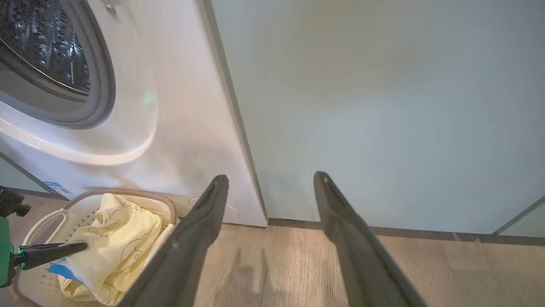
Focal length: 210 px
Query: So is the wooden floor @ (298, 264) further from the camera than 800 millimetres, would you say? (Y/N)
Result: N
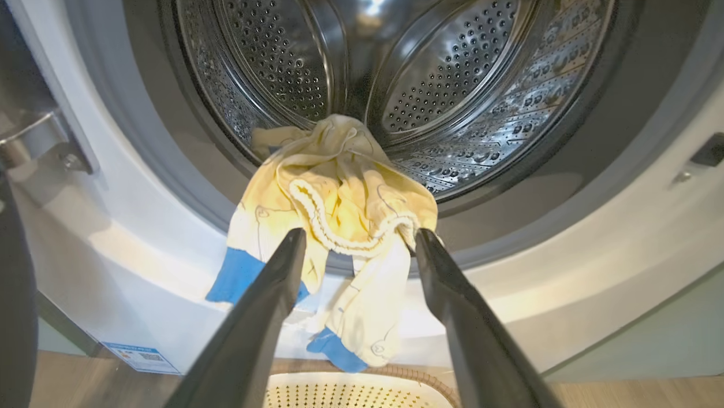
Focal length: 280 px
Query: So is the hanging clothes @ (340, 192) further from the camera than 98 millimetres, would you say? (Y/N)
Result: Y
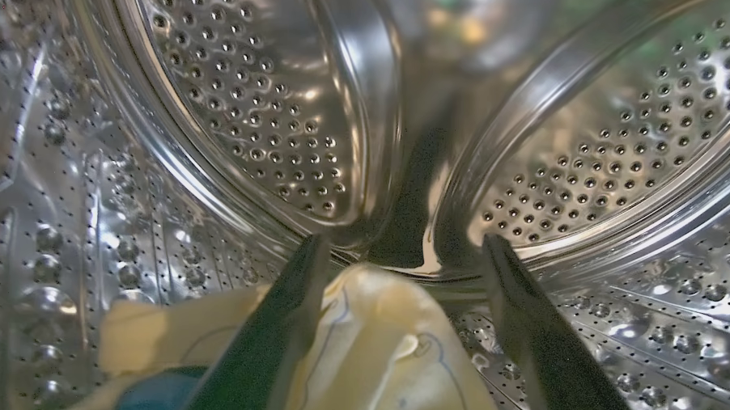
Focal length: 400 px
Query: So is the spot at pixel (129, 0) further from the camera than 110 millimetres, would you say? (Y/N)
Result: Y
